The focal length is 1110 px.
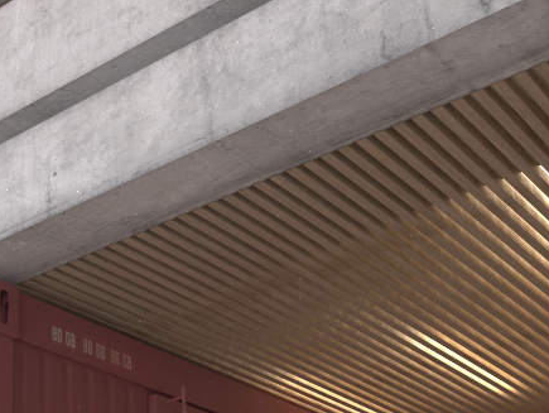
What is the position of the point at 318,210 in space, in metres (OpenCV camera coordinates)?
(0.17, 0.02, 4.30)

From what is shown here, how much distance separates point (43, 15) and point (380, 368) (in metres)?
2.57

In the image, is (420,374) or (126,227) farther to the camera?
(420,374)

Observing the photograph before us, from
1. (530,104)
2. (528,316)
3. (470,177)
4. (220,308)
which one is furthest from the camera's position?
(528,316)

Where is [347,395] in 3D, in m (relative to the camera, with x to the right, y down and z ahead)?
(0.42, 1.08, 6.27)

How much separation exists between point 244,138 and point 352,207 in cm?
69

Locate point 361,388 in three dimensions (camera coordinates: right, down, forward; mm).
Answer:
(489, 1017, 6171)

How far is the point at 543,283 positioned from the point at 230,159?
6.11 ft

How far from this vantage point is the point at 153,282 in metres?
4.79

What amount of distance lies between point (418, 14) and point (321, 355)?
102 inches

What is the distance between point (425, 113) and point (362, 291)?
1374 mm

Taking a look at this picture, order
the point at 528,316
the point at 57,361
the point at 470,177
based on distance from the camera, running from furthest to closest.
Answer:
the point at 528,316 → the point at 57,361 → the point at 470,177

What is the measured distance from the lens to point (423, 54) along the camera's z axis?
349 centimetres

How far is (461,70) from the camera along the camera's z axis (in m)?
3.58

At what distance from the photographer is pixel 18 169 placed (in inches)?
173

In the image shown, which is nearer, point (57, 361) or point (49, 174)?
point (49, 174)

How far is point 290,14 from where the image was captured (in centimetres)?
381

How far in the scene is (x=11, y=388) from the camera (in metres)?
4.34

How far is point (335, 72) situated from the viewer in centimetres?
361

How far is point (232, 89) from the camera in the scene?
3.85m

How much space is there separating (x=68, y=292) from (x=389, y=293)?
1.44 m

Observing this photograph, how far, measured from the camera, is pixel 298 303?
5.07m

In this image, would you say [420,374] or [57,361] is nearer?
[57,361]
